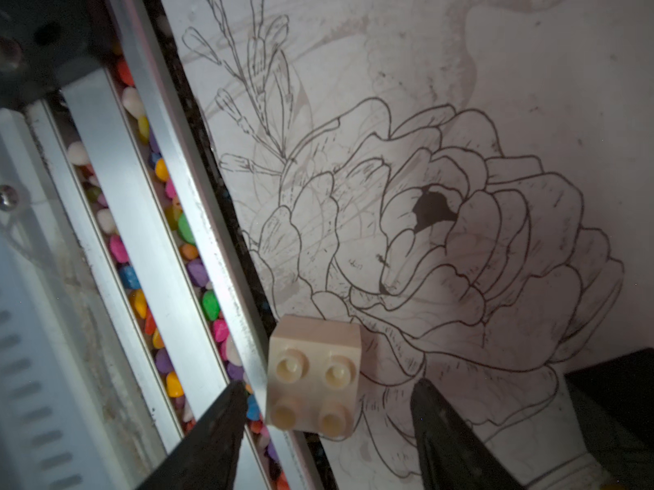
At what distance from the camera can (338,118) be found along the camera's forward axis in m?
0.102

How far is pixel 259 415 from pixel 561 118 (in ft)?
0.523

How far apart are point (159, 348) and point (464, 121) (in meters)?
0.153

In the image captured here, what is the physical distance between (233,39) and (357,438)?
15.6 centimetres

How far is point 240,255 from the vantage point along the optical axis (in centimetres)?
11.4

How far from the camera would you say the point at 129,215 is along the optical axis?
0.113 m

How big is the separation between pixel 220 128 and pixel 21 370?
0.134 meters

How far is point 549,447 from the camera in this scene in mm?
112

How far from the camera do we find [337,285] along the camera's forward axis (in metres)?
0.110

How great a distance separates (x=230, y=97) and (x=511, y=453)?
0.173 meters

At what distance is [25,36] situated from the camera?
0.312 ft

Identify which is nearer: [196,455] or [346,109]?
[196,455]

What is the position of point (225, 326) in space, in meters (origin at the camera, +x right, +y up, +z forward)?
(-0.043, -0.032, 0.118)

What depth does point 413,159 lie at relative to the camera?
0.332 feet

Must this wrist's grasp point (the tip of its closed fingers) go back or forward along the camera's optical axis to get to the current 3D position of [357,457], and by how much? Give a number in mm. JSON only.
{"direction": "forward", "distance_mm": 23}

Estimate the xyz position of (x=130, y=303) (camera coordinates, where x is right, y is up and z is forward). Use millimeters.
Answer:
(-85, -23, 120)

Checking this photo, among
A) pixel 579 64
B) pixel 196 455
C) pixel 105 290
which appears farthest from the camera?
pixel 105 290

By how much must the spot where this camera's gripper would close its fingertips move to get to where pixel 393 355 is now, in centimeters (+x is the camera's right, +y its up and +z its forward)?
(2.6, 0.8, 1.6)

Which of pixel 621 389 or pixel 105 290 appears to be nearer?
pixel 621 389

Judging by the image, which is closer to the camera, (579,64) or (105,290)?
(579,64)

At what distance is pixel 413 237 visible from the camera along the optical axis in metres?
0.105

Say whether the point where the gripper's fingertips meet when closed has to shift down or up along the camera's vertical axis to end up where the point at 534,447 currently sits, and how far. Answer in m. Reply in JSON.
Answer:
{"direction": "down", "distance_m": 0.027}

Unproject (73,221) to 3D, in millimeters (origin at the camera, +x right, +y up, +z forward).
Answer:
(-105, 9, 115)

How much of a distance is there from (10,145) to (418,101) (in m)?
0.160

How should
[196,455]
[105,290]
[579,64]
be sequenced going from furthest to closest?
[105,290]
[579,64]
[196,455]

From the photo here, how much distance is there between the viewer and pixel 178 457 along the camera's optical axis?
65 mm

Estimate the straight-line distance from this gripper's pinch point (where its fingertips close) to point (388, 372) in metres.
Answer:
0.029
